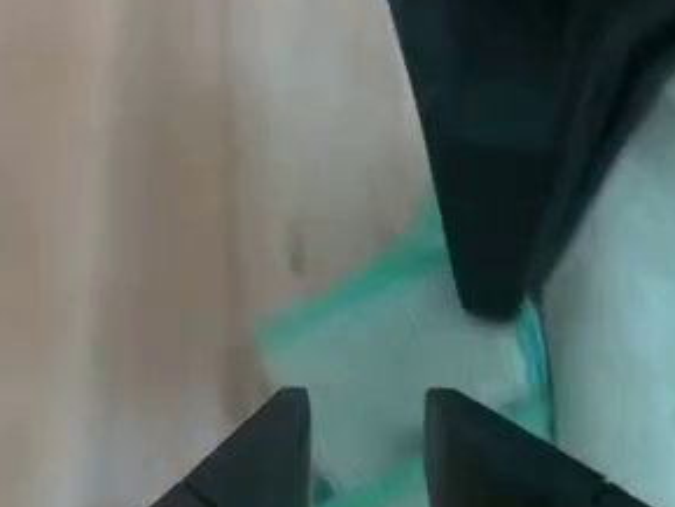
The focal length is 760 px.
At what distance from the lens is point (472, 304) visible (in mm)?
147

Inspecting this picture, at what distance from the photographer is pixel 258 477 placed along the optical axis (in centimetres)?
7.3

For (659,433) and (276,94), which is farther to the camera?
(276,94)

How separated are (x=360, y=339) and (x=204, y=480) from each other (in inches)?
3.80

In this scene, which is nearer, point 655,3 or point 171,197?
point 655,3

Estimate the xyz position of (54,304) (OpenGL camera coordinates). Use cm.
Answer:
(-6.2, -1.1, -16.1)

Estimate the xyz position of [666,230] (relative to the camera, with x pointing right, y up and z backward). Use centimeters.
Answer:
(8.9, 0.6, -21.1)

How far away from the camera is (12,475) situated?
0.143 metres

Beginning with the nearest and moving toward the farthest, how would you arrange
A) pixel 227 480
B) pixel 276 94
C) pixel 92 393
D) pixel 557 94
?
1. pixel 227 480
2. pixel 557 94
3. pixel 92 393
4. pixel 276 94

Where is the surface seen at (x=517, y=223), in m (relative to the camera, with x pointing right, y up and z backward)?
(0.032, 0.005, -0.140)

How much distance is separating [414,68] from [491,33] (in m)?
0.015

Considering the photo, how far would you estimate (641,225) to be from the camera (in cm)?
20.9

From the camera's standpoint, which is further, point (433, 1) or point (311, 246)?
point (311, 246)

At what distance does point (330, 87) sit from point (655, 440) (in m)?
0.127

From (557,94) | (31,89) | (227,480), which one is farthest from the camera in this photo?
(31,89)

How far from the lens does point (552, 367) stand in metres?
0.189

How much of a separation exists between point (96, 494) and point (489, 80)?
4.29 inches

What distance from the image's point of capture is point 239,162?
197mm

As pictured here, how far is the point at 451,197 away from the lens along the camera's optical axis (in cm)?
14.4

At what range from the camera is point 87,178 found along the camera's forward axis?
0.582 feet

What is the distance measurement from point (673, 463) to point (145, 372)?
126 millimetres

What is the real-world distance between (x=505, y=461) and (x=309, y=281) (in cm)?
11.3

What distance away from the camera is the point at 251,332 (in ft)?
0.580
